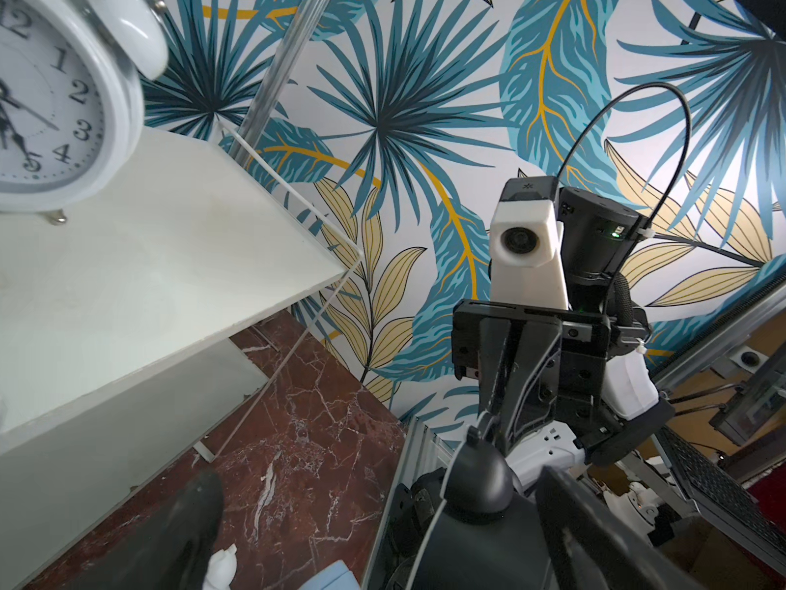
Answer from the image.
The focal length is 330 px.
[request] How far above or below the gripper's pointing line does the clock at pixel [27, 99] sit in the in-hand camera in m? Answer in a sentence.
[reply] Shift 0.093m up to line up.
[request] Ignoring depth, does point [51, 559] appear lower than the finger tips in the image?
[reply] Yes.
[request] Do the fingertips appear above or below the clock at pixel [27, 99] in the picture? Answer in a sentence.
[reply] The fingertips appear below the clock at pixel [27, 99] in the picture.
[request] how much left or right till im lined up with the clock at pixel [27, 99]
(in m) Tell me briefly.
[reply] Estimate: 0.136m to the left.
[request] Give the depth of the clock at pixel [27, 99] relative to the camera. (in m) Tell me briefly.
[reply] Somewhere near 0.128m.
